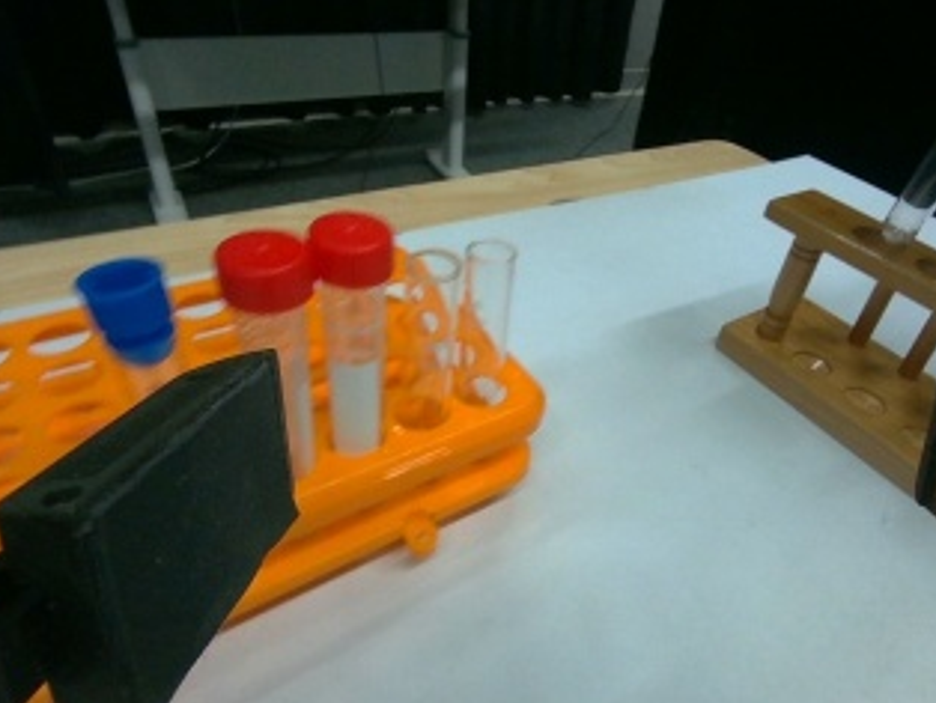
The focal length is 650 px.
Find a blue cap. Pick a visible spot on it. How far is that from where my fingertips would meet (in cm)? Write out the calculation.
Where the fingertips would meet: pixel (597, 395), depth: about 11.4 cm
Blue cap: pixel (129, 305), depth: about 13.0 cm
Forward = object depth - fingertip depth = 13.0 - 11.4 = 1.6 cm
Right of the fingertips: about -9.3 cm
Down from the fingertips: about -1.7 cm
Distance = sqrt(forward^2 + right^2 + down^2) = sqrt(1.6^2 + (-9.3)^2 + (-1.7)^2) = 9.6 cm
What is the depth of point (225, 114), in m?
1.92
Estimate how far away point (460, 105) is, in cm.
174.9
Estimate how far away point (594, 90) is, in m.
2.59
